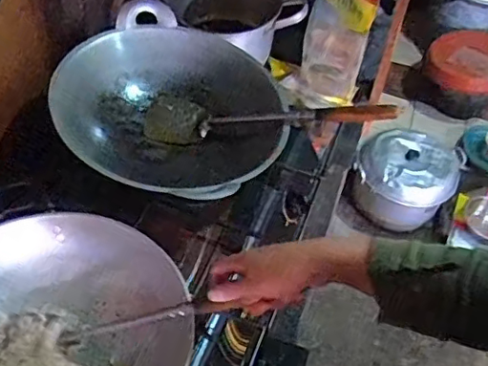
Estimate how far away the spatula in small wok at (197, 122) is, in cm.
88.9
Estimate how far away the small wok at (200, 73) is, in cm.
90.2
